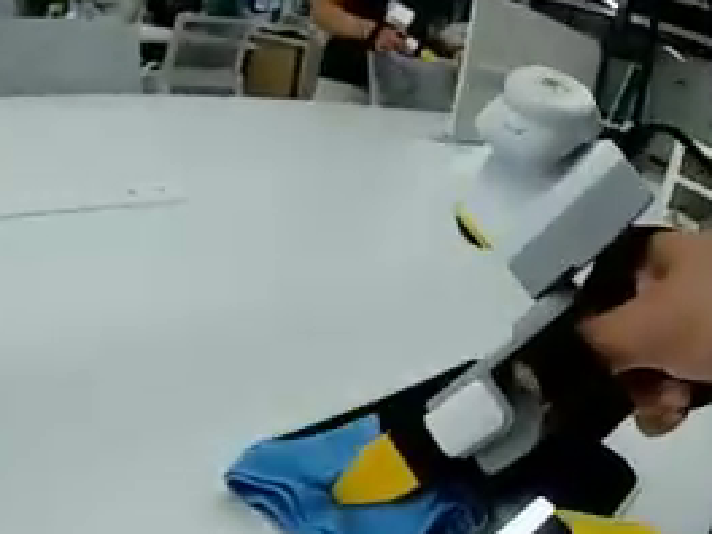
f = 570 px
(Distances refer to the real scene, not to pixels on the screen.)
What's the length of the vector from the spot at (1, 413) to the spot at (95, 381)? 2.6 inches
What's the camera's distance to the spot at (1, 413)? 10.6 inches
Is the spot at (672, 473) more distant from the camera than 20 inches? No
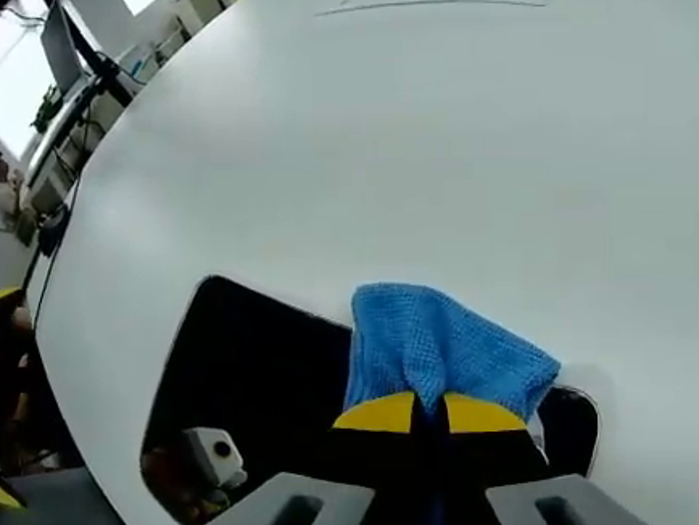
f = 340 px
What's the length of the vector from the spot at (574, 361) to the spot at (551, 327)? 0.7 inches
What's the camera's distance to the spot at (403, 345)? 4.9 inches
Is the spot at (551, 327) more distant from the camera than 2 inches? Yes
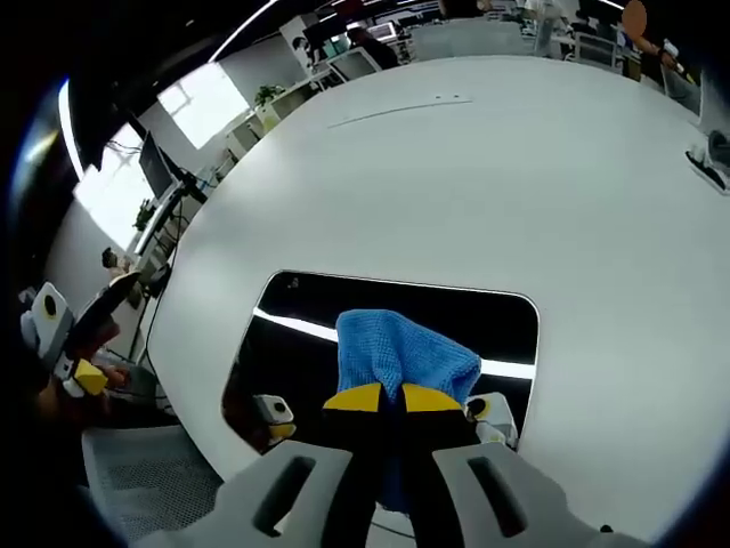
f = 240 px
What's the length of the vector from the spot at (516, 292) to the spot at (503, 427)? 3.2 inches
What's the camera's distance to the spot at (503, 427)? 3.7 inches
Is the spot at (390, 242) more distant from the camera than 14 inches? No
